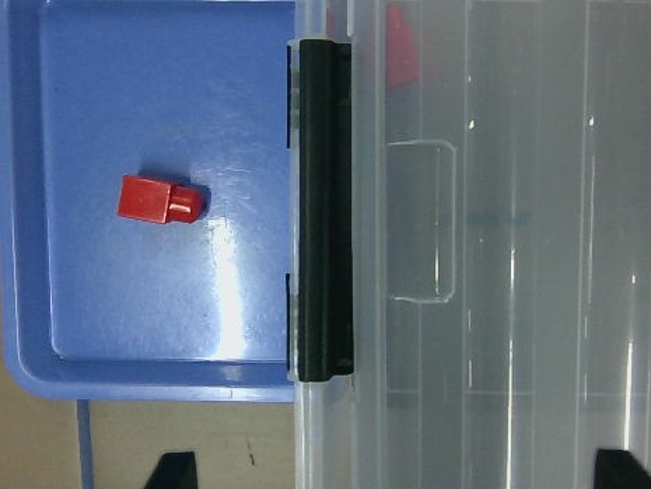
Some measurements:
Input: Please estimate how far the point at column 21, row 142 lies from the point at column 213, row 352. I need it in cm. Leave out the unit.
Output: 21.9
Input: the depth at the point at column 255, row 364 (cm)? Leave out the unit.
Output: 53.0
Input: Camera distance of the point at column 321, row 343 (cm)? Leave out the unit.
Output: 34.2
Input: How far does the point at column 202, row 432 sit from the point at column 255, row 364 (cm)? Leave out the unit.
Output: 7.2
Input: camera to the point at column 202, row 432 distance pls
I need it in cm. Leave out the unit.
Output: 54.0
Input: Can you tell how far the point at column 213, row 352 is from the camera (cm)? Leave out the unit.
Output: 53.1
